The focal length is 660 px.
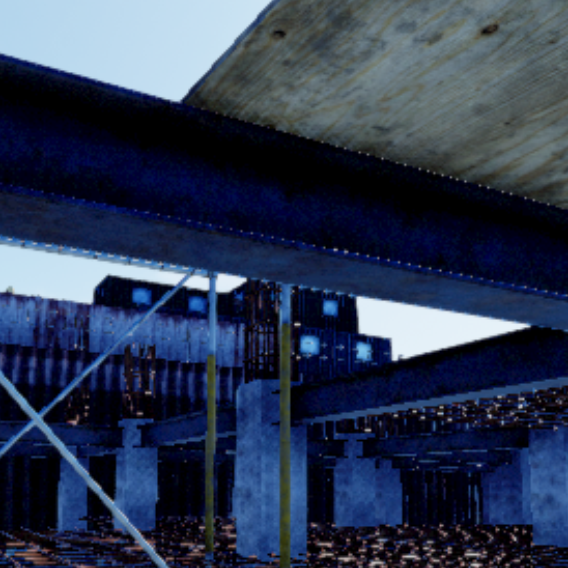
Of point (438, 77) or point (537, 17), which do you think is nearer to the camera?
point (537, 17)

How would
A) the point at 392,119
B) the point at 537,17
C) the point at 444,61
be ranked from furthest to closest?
1. the point at 392,119
2. the point at 444,61
3. the point at 537,17

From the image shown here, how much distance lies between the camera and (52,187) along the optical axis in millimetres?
1945

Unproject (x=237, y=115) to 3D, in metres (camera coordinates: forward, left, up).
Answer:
(2.15, 0.16, 0.49)

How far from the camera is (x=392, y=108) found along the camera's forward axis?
2.16m

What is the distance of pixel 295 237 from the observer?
7.72ft

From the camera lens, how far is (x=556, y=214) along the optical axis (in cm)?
289

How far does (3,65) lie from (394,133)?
1193 millimetres

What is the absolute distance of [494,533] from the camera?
481 inches

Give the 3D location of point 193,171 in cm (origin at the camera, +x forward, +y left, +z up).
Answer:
(221, 31, 34)

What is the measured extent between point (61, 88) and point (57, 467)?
784 inches

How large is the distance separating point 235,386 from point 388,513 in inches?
280

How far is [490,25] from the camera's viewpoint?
1.84 meters

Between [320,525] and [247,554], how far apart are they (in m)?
7.09

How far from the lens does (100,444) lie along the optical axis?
11480 mm

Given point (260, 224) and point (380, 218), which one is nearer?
point (260, 224)

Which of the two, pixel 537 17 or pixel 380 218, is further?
pixel 380 218

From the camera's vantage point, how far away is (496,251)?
9.36ft

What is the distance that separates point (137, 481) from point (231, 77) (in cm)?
1058

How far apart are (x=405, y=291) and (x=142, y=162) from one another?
1.09m

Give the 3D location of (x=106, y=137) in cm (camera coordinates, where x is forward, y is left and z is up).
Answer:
(208, 55, 43)

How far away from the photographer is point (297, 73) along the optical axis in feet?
6.47

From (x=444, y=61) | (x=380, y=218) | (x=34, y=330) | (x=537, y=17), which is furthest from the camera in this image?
(x=34, y=330)
